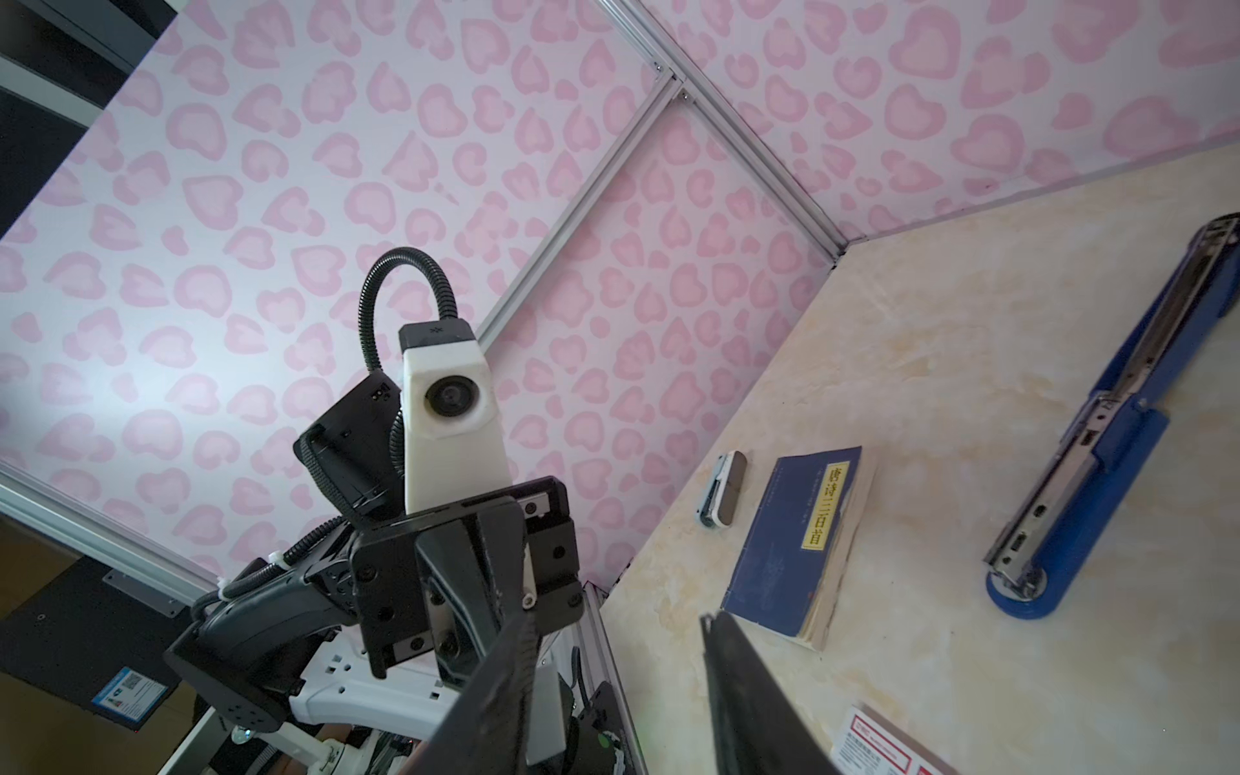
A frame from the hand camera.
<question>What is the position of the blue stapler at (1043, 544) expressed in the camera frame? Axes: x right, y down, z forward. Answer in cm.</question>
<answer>(27.6, 9.4, 27.9)</answer>
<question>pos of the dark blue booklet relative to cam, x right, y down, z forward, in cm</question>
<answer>(17.8, 15.6, 43.2)</answer>
